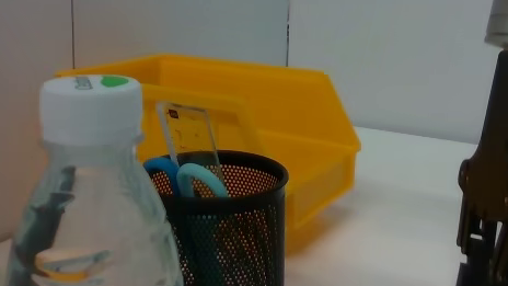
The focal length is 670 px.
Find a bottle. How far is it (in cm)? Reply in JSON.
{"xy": [94, 254], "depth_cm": 20.0}
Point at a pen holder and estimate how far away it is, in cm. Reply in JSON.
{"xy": [230, 238], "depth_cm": 32.7}
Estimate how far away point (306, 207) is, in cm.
48.6
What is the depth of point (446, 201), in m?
0.616
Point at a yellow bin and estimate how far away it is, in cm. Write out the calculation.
Pixel: (279, 112)
Opposite edges: (128, 61), (352, 180)
Apparent size = √((352 − 128)² + (180 − 61)²) = 254 px
Real size ≈ 23.0 cm
Depth = focal length × real size ÷ apparent size = 670 × 23.0 ÷ 254 = 60.7 cm
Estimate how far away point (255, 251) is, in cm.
33.6
